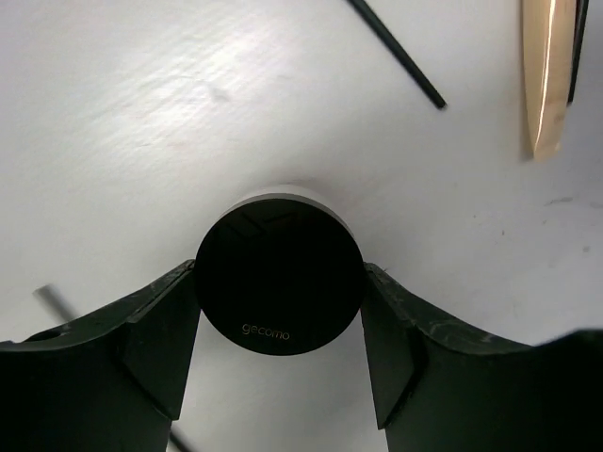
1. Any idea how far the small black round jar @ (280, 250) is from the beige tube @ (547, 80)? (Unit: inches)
~5.9 inches
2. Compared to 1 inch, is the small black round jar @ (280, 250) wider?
yes
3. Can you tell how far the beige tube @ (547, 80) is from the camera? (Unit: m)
~0.169 metres
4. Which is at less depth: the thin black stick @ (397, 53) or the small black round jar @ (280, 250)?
the small black round jar
